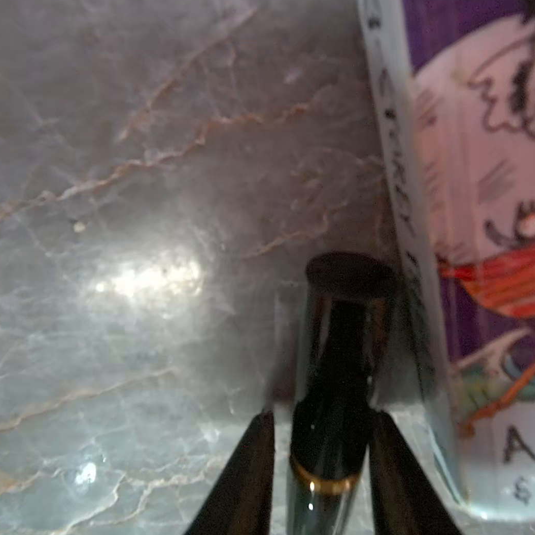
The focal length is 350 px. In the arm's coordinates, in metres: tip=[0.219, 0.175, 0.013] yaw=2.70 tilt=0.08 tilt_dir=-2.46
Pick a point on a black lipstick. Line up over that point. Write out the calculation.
Black lipstick: at (351, 283)
Spot straight below the gripper: (318, 434)
Offset right in the picture ≈ 0.007 m
Offset up in the picture ≈ 0.045 m
Picture right, in the arm's axes = (cos(yaw), sin(yaw)) = (cos(2.70), sin(2.70)) = (-0.904, 0.427)
Picture up, in the arm's axes = (-sin(yaw), cos(yaw)) = (-0.427, -0.904)
Move = offset right × picture right + offset up × picture up = 0.007 × (-0.904, 0.427) + 0.045 × (-0.427, -0.904) = (-0.026, -0.038) m
Goal = tip + move = (0.219, 0.175) + (-0.026, -0.038) = (0.193, 0.137) m
Distance to move = √((-0.026)² + (-0.038)²) = 0.046 m
Lined up already (within 0.02 m)? 0.046 ≥ 0.02, so no
